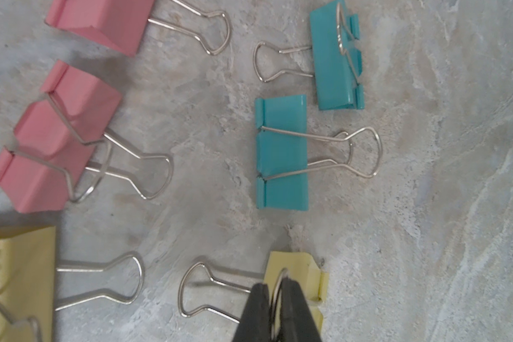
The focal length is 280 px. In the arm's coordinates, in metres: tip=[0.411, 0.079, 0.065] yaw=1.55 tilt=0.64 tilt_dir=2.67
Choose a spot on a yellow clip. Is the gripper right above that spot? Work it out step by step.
Yellow clip: pixel (297, 269)
Where the gripper would land: (245, 251)
Error right in the picture ≈ 0.025 m
Error up in the picture ≈ -0.007 m
Picture right, in the arm's axes = (cos(yaw), sin(yaw)) = (cos(1.55), sin(1.55)) = (0.021, 1.000)
Picture up, in the arm's axes = (-sin(yaw), cos(yaw)) = (-1.000, 0.021)
Move = error right · picture right + error up · picture up = 0.025 · (0.021, 1.000) + (-0.007) · (-1.000, 0.021) = (0.008, 0.025) m
Target = tip + move = (0.411, 0.079) + (0.008, 0.025) = (0.419, 0.104) m
Distance to move = √(0.008² + 0.025²) = 0.026 m
Lined up (within 0.02 m)? 0.026 ≥ 0.02, so no
